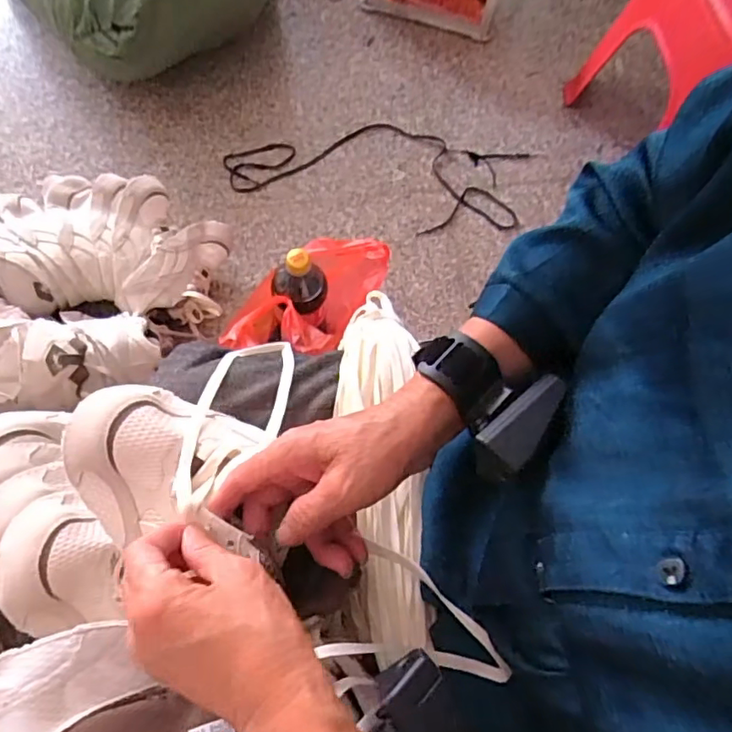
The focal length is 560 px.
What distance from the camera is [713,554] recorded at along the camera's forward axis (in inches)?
8.68

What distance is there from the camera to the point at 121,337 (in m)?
0.774

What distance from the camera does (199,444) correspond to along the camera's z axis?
0.366 meters

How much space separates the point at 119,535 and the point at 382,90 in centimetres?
101.9

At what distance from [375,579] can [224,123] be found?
928 millimetres

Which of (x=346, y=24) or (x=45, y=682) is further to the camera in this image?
(x=346, y=24)

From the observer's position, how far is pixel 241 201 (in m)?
0.997

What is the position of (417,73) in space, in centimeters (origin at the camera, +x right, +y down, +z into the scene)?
(9.7, -57.5, 113.7)

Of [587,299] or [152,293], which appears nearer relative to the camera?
[587,299]

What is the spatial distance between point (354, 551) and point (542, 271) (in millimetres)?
208

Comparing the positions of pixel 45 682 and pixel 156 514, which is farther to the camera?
pixel 156 514

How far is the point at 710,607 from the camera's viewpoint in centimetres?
21.5

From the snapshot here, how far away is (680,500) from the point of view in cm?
24.3

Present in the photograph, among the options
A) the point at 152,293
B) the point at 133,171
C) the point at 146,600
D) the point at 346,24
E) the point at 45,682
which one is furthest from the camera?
the point at 346,24

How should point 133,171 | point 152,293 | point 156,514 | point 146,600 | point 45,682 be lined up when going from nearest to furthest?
point 146,600, point 45,682, point 156,514, point 152,293, point 133,171

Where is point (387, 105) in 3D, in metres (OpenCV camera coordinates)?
(0.038, -0.502, 1.108)

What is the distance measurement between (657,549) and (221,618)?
193 mm

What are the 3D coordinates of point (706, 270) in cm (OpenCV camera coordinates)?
(14.2, -4.0, 25.1)

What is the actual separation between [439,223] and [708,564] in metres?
0.875

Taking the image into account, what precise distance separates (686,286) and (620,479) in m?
0.092

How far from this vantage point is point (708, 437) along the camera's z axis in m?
0.243

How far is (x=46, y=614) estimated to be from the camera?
0.354 meters

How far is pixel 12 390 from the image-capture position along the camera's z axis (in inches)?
28.28
